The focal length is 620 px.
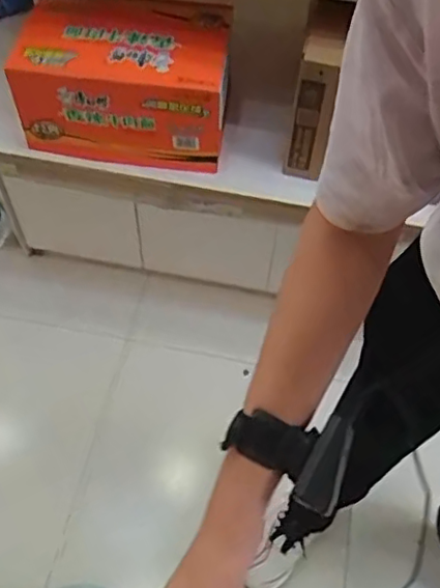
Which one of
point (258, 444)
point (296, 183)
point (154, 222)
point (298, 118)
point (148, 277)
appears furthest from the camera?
point (148, 277)

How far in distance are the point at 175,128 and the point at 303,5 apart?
0.483m

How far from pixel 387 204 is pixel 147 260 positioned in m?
1.198

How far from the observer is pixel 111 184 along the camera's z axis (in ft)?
3.981

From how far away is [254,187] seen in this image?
1220mm

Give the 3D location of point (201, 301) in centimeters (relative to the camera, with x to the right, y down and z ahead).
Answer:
(-4.7, 1.7, 156.9)

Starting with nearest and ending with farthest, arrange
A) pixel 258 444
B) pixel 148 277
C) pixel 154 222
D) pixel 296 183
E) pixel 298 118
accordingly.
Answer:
1. pixel 258 444
2. pixel 298 118
3. pixel 296 183
4. pixel 154 222
5. pixel 148 277

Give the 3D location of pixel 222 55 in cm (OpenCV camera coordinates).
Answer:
(0.4, -43.9, 110.9)

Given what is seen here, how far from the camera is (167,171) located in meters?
1.217

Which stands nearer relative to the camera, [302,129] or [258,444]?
[258,444]

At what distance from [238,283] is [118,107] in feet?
1.961

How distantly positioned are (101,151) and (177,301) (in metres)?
0.486

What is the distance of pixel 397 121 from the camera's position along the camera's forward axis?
0.344 m

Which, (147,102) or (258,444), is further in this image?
(147,102)

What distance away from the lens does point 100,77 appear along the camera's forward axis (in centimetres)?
109.2

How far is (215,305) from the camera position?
1.566m

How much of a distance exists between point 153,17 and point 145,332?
2.517 ft

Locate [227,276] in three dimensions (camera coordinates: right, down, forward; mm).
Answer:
(19, -45, 1560)

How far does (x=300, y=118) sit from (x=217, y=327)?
0.635 meters

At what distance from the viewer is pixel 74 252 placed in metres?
1.638

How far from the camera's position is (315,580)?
1.266 meters

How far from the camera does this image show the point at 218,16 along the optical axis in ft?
3.803

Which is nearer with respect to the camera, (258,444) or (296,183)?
(258,444)
